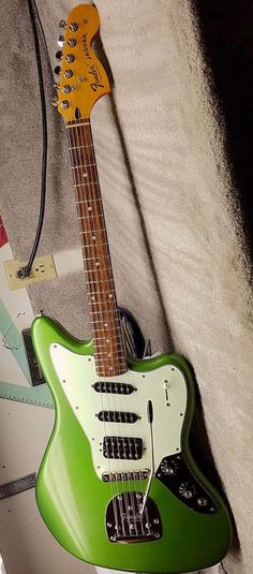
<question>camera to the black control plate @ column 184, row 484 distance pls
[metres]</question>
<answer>~1.70 m.</answer>
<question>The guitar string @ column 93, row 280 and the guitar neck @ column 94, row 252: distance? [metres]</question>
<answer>~0.05 m.</answer>
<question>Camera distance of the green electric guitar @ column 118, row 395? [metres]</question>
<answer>~1.70 m.</answer>
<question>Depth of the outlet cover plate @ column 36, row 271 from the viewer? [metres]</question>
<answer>~2.06 m.</answer>
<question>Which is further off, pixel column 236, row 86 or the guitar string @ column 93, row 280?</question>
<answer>The guitar string @ column 93, row 280.</answer>
